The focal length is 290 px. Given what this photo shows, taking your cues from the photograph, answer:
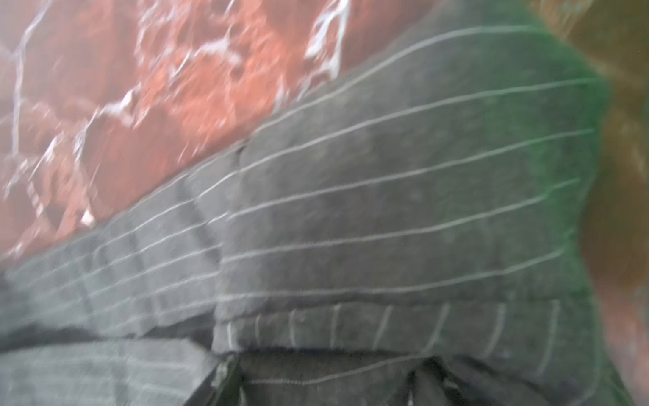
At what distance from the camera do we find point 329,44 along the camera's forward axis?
0.13 meters

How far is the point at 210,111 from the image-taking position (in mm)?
158

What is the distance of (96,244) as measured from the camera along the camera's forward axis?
18.9cm

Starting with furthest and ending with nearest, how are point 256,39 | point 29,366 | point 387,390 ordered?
point 29,366, point 256,39, point 387,390

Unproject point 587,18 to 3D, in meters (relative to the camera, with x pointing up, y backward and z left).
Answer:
(0.057, -0.096, -0.088)

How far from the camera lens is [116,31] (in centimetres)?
18.5

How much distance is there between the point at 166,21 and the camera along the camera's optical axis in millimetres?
168

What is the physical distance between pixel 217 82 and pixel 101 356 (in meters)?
0.18

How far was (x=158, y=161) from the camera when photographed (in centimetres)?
17.4

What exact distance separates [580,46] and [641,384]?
0.346 feet

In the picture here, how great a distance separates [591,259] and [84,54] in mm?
300

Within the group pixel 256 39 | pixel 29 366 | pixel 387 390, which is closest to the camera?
pixel 387 390

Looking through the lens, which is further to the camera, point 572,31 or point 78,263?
point 78,263

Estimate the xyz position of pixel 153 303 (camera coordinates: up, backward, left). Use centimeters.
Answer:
(-5.4, -16.4, 9.8)

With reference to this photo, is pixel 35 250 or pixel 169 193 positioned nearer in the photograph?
pixel 169 193

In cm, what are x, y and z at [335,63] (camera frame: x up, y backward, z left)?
(5.9, -12.9, -0.5)

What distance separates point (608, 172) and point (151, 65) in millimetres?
226

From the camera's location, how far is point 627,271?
0.308 ft

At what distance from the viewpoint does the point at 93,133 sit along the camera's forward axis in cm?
19.8

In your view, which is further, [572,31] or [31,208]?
[31,208]

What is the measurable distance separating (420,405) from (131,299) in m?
0.17

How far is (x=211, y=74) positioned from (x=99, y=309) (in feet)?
0.53

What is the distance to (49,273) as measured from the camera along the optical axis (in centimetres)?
21.1
